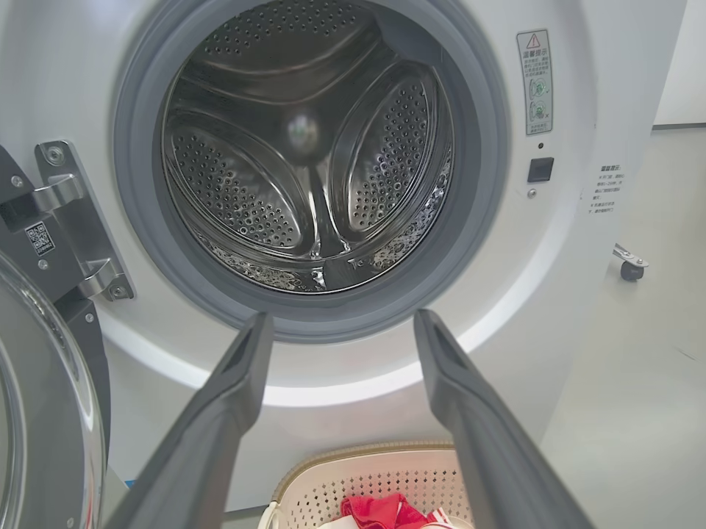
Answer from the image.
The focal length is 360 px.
Find the real distance, not the image one, between the spot at x=473, y=87 and the spot at x=472, y=207. Answer in cm. It comes to 10.3 centimetres.
What distance is the spot at x=537, y=231 from the camera at (cm)? The camera is 36.6 centimetres from the spot at x=537, y=231.
Measure the spot at x=226, y=245 to the spot at x=139, y=238, straight line. Answer in cm. 8.1 centimetres
